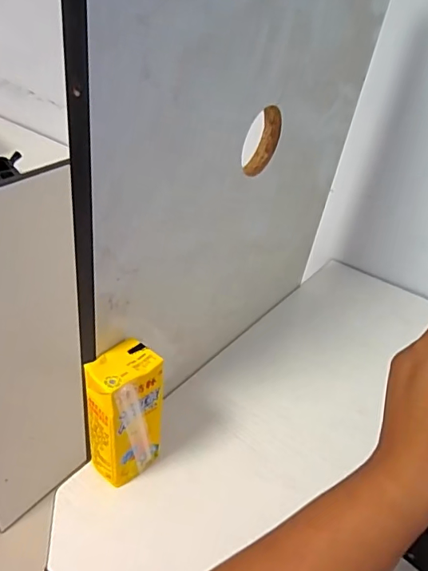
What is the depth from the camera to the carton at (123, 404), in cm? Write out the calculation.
Edges: (124, 340), (123, 485)
Actual size parallel to the image plane: about 12.4 cm
Size in pixels = sqrt((124 - 123)^2 + (485 - 340)^2) = 145 px
Focal length: about 480 px
Distance = focal length * actual size / size in pixels = 480 * 12.4 / 145 = 41.0 cm
